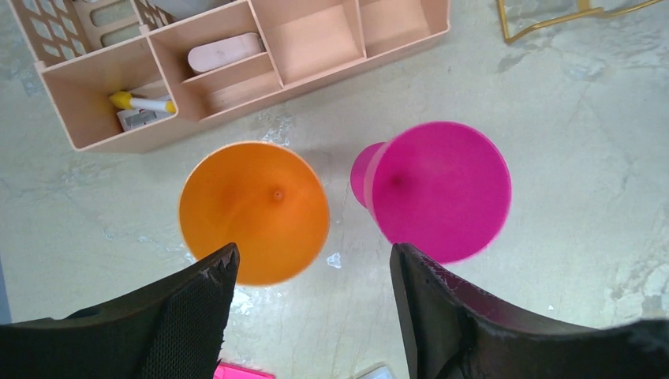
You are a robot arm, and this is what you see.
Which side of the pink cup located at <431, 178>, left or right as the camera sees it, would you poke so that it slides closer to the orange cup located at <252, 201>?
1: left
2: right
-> 2
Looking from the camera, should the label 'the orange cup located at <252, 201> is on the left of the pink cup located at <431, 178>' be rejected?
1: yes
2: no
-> 2
